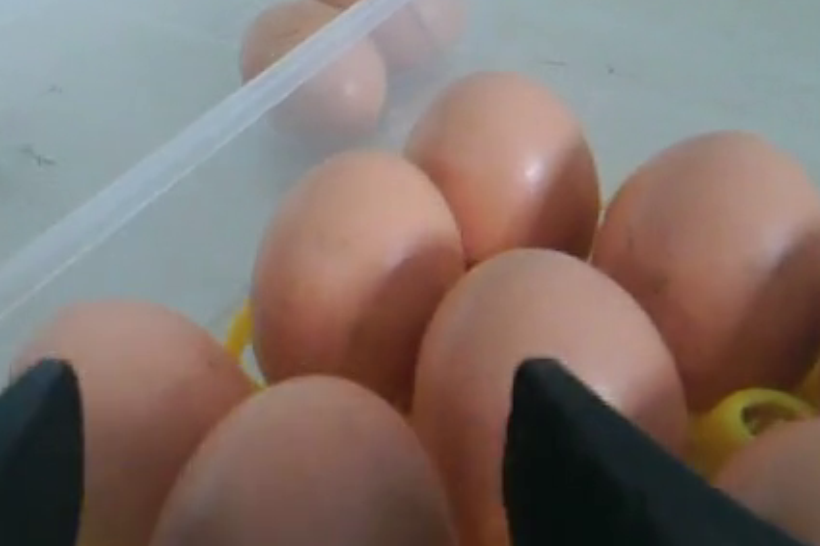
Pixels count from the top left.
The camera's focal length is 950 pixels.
### What translation, sideways and vertical only, points the jaws at the tray egg at (x=300, y=521)? (in metres)
The sideways and vertical offset from the gripper's axis to the tray egg at (x=300, y=521) is 0.000 m to the right and 0.005 m down.

### Depth reading at the tray egg at (x=300, y=521)? (in metres)
Looking through the camera, the tray egg at (x=300, y=521) is about 0.110 m away.

